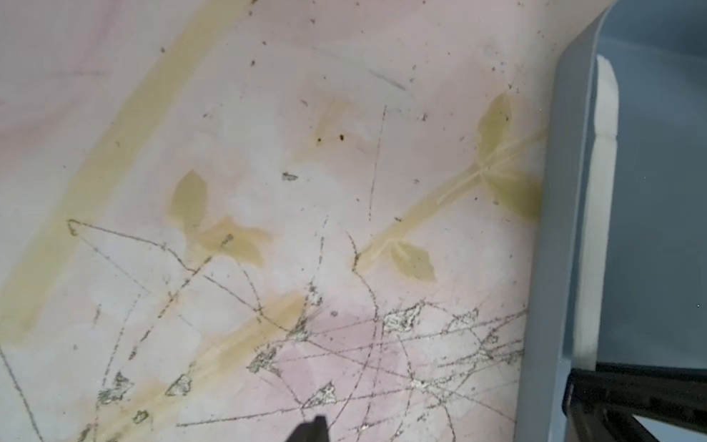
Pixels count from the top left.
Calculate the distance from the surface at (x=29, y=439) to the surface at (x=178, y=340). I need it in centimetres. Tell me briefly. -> About 5.3 cm.
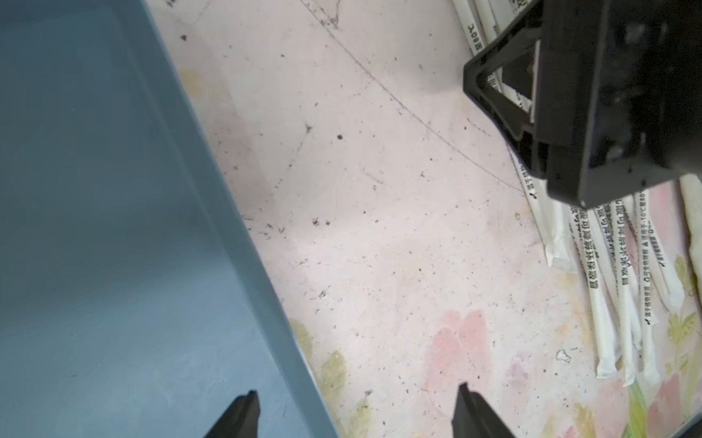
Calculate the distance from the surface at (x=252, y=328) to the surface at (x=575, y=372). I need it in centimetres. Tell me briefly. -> About 24.1 cm.
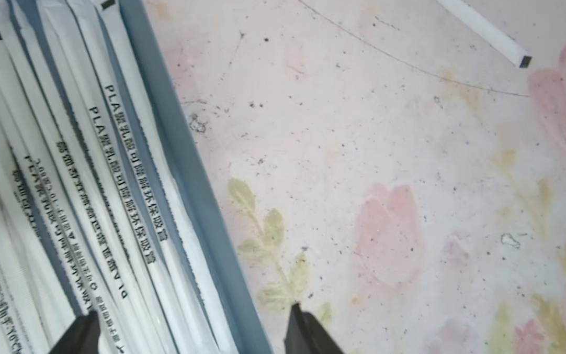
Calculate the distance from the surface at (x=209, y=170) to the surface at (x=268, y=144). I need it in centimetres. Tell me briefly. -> About 4.2 cm.
